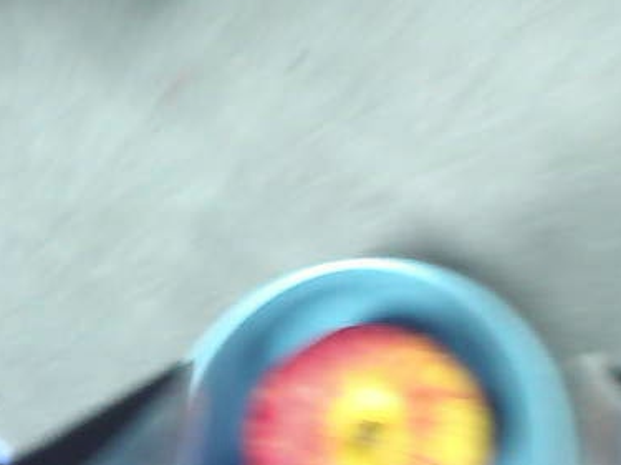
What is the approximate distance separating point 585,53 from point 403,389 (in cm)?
15.9

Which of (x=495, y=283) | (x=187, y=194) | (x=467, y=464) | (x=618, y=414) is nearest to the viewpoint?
(x=618, y=414)

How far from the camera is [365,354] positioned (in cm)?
22.1

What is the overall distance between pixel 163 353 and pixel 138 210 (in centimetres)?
5.7

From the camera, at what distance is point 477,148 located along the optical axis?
28.8 centimetres

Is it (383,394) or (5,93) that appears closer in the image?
(383,394)

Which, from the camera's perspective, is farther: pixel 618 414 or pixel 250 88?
pixel 250 88

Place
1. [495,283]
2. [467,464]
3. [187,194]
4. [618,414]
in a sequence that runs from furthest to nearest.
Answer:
[187,194]
[495,283]
[467,464]
[618,414]

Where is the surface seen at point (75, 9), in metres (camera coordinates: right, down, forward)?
(-0.094, -0.091, 0.319)

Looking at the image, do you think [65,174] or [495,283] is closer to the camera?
[495,283]

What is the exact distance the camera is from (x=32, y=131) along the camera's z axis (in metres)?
0.31

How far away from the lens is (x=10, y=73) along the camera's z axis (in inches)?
12.56

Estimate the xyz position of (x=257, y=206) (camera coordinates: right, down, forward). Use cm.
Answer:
(-2.1, -1.0, 29.8)

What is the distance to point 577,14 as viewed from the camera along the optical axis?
0.29 m

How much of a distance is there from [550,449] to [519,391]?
0.02 meters

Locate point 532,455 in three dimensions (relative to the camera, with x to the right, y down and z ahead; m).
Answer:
(0.073, 0.074, 0.240)

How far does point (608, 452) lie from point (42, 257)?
24.4 cm

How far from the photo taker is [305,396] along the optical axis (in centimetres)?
22.1

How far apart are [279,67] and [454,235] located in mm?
98

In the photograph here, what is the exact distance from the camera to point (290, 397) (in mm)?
222

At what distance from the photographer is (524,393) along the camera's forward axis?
243 mm

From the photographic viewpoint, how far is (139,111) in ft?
1.02

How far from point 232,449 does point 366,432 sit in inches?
2.22
